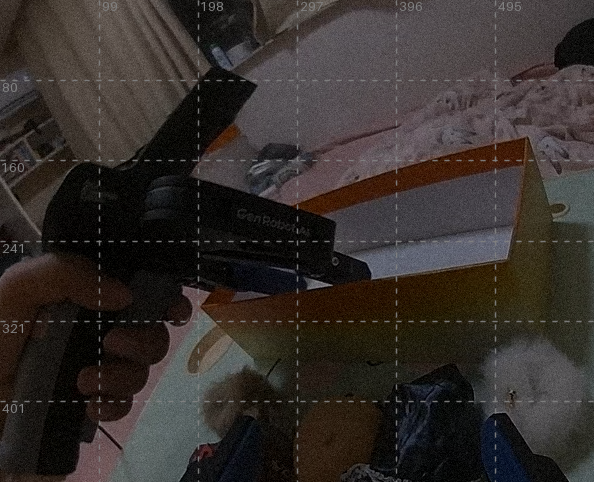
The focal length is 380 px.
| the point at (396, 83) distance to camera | 49 inches. |
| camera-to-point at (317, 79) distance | 54 inches. |
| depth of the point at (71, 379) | 6 inches. |
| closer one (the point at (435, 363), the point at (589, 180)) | The point at (435, 363). |
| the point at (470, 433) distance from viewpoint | 5 inches. |
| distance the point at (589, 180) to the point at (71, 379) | 15 inches. |
